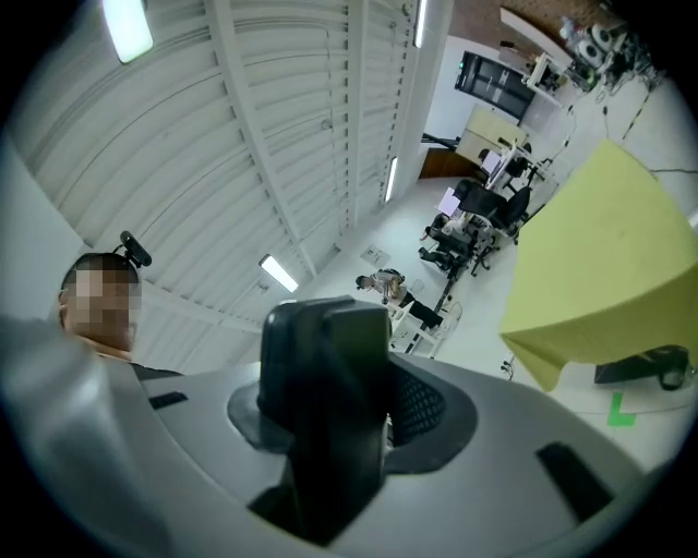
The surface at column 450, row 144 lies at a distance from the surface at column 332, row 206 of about 5.5 m.
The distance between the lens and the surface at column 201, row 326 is 2.0 m.
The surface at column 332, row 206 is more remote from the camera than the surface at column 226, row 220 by 1.5 m.
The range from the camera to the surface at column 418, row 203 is 4.6 m.
